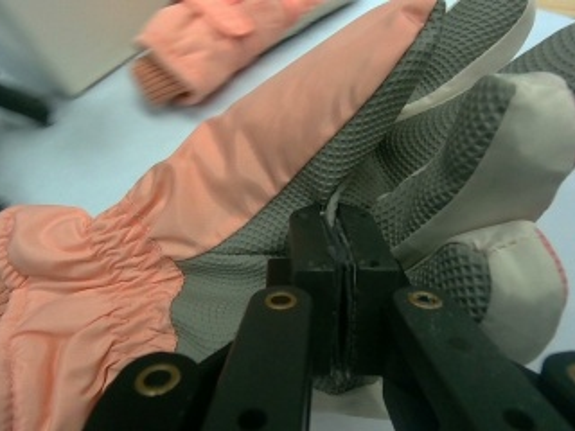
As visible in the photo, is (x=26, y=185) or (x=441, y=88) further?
(x=26, y=185)

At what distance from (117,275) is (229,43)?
0.173 meters

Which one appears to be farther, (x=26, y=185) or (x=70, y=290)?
(x=26, y=185)

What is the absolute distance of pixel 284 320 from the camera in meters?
0.066

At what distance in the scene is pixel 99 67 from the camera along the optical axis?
326 millimetres

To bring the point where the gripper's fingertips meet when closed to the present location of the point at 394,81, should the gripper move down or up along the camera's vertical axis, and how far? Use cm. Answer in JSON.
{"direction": "up", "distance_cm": 4.1}

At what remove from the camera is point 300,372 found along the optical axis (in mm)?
55

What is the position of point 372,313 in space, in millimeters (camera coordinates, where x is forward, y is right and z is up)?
(79, 17, -20)

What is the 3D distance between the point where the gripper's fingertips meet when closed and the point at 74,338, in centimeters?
12.1

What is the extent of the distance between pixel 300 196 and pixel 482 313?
6.6cm

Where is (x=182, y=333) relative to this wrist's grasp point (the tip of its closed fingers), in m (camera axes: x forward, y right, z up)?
(0.051, -0.054, -0.043)

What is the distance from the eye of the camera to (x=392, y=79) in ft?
0.324

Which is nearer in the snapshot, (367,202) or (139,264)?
(367,202)

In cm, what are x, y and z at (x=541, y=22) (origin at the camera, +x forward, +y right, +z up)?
(29.4, 19.5, 14.8)

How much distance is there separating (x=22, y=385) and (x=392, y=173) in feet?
0.522

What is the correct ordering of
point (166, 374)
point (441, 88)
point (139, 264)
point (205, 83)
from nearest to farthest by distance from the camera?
1. point (166, 374)
2. point (441, 88)
3. point (139, 264)
4. point (205, 83)

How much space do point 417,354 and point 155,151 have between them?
0.843ft

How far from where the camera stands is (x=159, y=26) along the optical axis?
0.256 meters

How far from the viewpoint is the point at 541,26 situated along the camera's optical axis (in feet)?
0.955

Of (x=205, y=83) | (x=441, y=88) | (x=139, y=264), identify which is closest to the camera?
(x=441, y=88)

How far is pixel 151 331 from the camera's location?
167 mm

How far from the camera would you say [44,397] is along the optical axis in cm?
15.2

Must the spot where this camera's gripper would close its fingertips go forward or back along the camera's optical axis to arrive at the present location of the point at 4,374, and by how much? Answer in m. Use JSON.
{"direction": "forward", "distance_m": 0.044}

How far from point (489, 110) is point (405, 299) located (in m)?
0.038

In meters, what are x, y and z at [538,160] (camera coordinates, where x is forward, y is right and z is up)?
(0.070, 0.046, 0.010)

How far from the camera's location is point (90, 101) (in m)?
0.321
